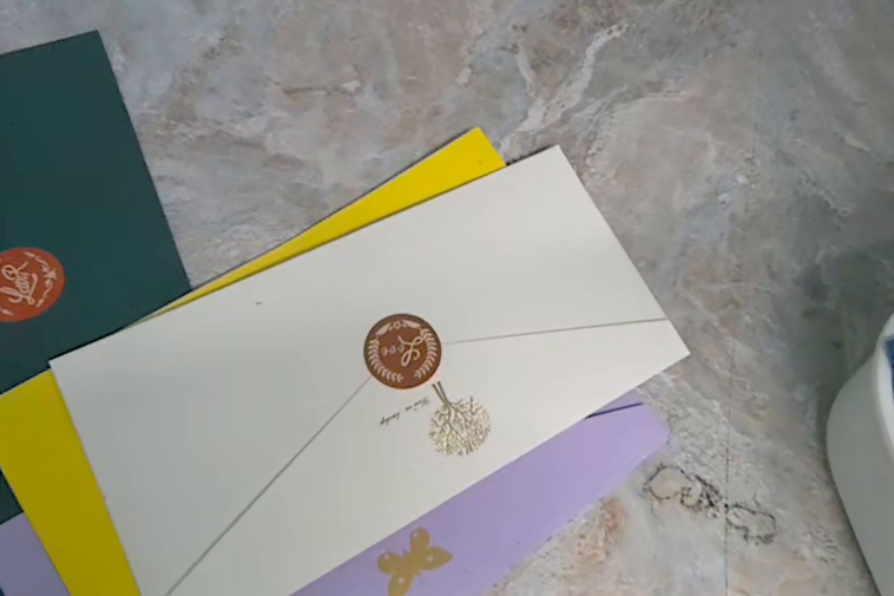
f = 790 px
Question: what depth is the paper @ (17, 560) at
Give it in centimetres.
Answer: 26.3 centimetres

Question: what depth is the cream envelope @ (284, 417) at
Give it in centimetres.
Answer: 29.8 centimetres

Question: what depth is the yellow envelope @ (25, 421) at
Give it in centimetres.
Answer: 27.8 centimetres

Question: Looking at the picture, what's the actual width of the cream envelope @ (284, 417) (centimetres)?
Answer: 10.8 centimetres

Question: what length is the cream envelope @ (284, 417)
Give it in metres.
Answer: 0.219 metres

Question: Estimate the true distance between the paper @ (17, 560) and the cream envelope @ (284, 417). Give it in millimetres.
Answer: 93 millimetres

